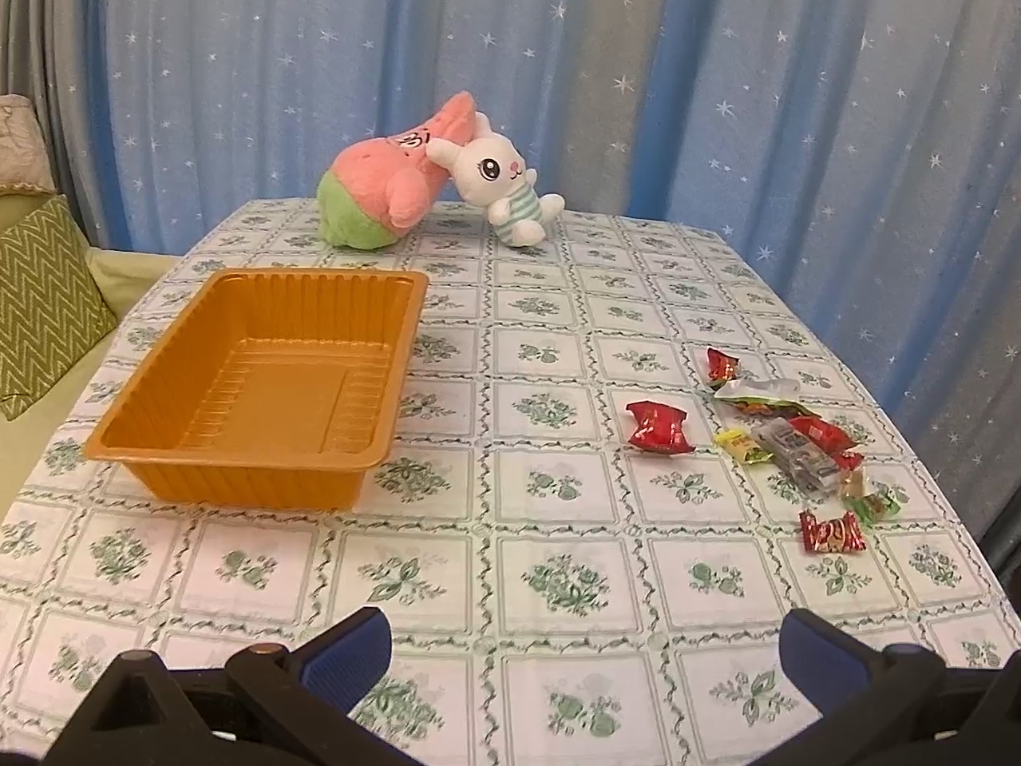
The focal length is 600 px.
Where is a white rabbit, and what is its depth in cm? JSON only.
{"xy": [503, 178], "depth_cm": 67.5}
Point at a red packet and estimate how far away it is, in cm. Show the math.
Location: (658, 429)
Edges: (659, 402), (661, 454)
Apparent span = √((661 - 659)² + (454 - 402)²) = 52 px
Physical span ≈ 4.2 cm
Distance from the camera = focal length · physical span / apparent span = 600 · 4.2 / 52 = 48.5 cm
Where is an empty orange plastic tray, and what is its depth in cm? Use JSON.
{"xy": [164, 455], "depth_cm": 29.1}
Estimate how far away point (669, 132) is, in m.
0.91
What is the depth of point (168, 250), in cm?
111.4
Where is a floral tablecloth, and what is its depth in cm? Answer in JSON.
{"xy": [555, 379], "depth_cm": 52.8}
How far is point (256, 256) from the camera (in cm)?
62.9
